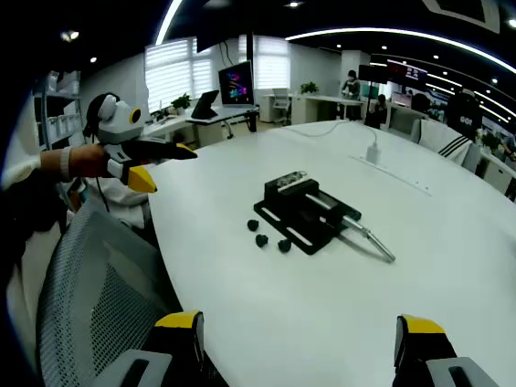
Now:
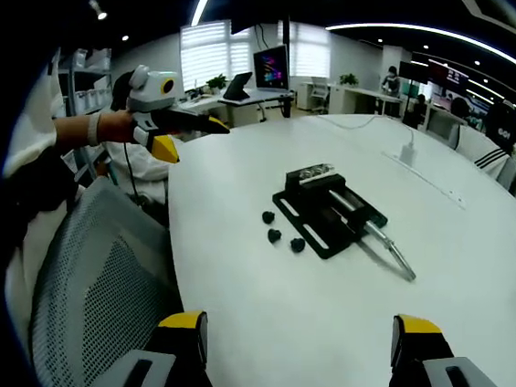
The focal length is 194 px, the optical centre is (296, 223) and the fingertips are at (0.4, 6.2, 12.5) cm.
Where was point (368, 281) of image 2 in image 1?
[352, 268]
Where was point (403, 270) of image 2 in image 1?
[382, 254]
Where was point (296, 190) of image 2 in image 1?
[274, 198]
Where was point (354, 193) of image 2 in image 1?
[327, 194]
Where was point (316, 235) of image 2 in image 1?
[299, 235]
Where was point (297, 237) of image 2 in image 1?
[283, 239]
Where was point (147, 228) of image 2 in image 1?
[138, 248]
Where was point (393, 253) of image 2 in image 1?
[371, 240]
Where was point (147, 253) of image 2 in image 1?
[141, 271]
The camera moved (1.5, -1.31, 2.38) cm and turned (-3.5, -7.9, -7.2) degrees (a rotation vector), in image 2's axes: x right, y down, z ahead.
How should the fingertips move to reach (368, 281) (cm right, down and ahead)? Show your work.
Same point in image 1: (352, 268)
Lens distortion: too large to triangulate
Depth by eye ≈ 21.7 cm
Right of the camera ≈ 8.7 cm
Down from the camera ≈ 7.1 cm
Offset = (right, down, depth) - fingertips = (8.7, 7.1, 21.7) - (0.4, 6.2, 12.5) = (8.3, 0.9, 9.2) cm
Between the fingers? no
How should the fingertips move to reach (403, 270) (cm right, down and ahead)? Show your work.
Same point in image 1: (382, 254)
Lens distortion: too large to triangulate
Depth by eye ≈ 22.7 cm
Right of the camera ≈ 14.3 cm
Down from the camera ≈ 6.4 cm
Offset = (right, down, depth) - fingertips = (14.3, 6.4, 22.7) - (0.4, 6.2, 12.5) = (13.9, 0.2, 10.2) cm
Between the fingers? no
